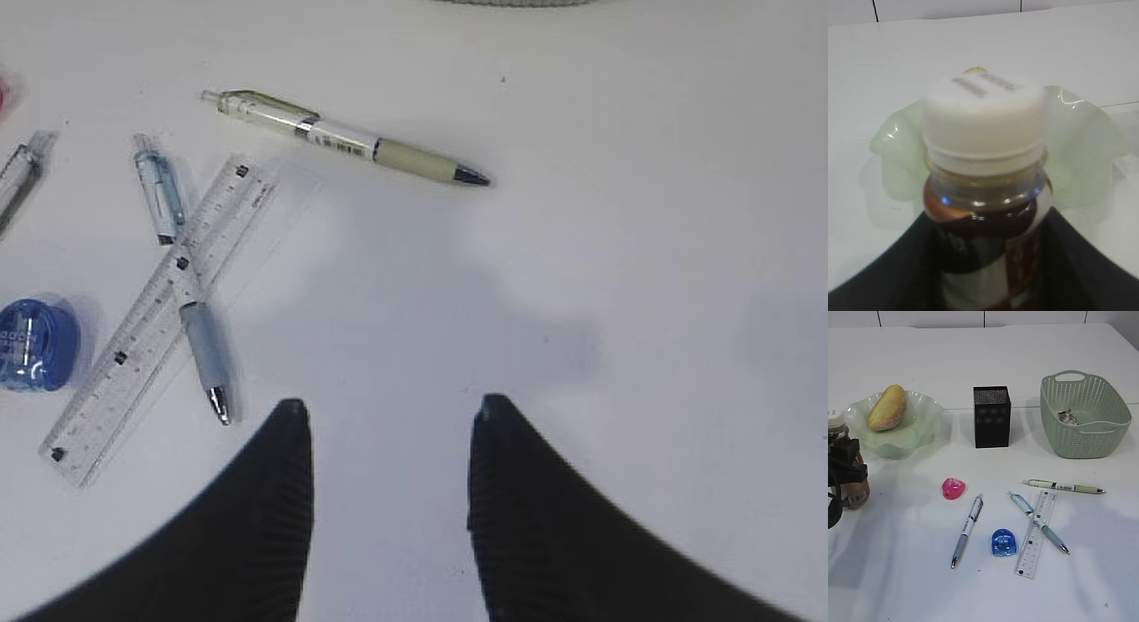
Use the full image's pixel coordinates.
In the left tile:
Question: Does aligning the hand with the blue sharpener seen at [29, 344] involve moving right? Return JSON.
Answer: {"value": false}

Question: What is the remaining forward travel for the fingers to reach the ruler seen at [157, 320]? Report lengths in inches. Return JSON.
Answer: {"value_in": 6.8}

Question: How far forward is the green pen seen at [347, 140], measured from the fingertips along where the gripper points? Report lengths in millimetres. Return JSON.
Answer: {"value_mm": 212}

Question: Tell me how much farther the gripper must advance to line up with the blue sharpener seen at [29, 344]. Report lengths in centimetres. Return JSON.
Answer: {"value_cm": 16.2}

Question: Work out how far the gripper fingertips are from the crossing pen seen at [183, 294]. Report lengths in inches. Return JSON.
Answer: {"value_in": 8.0}

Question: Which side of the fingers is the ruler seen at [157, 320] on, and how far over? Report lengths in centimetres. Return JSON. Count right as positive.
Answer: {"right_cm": -10.0}

